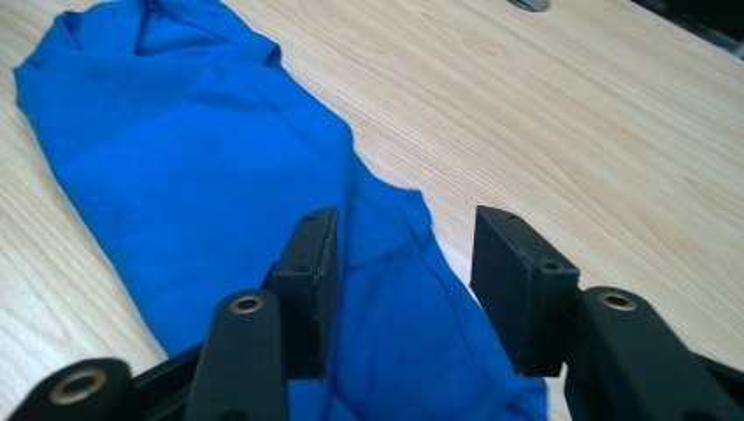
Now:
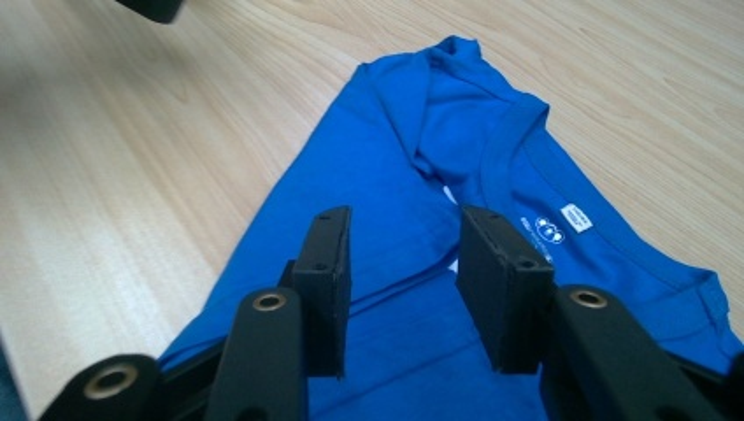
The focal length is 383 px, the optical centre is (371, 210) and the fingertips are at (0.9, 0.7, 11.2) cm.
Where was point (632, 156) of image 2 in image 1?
[380, 90]
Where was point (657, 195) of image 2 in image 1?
[399, 125]
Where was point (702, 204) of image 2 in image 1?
[440, 129]
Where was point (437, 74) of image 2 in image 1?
[156, 19]
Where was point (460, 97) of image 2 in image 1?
[184, 43]
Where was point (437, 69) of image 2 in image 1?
[157, 13]
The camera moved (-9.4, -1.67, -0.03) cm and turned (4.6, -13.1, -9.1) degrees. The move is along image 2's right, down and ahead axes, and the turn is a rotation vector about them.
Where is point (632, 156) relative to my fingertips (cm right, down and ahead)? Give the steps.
In image 1: (380, 90)
Lens distortion: small
Corrected for the turn = (380, 90) rotated by (-4.6, 13.1, 9.1) degrees = (485, 129)
Parallax in x = 485 − 632 = -147 px
Pixels from centre = 485 − 371 = 114 px
Depth = (focal length × move right − pixels from centre × move ahead) / parallax = (383 × (-9.4) − 114 × (-0.03)) / (-147) = (-3600.2 − (-3.42)) / (-147) = -3596.78 / (-147) = 24.5 cm
Right of the camera ≈ 16.9 cm
Down from the camera ≈ -3.4 cm
Offset = (right, down, depth) − fingertips = (16.9, -3.4, 24.5) − (0.9, 0.7, 11.2) = (16.0, -4.1, 13.3) cm
Is that point where the fingertips would close? no
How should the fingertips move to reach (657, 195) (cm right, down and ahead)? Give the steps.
In image 1: (399, 125)
Lens distortion: small
Corrected for the turn = (399, 125) rotated by (-4.6, 13.1, 9.1) degrees = (500, 166)
Parallax in x = 500 − 657 = -157 px
Pixels from centre = 500 − 371 = 129 px
Depth = (focal length × move right − pixels from centre × move ahead) / parallax = (383 × (-9.4) − 129 × (-0.03)) / (-157) = (-3600.2 − (-3.87)) / (-157) = -3596.33 / (-157) = 22.9 cm
Right of the camera ≈ 17.3 cm
Down from the camera ≈ -0.9 cm
Offset = (right, down, depth) − fingertips = (17.3, -0.9, 22.9) − (0.9, 0.7, 11.2) = (16.4, -1.6, 11.7) cm
Is that point where the fingertips would close? no
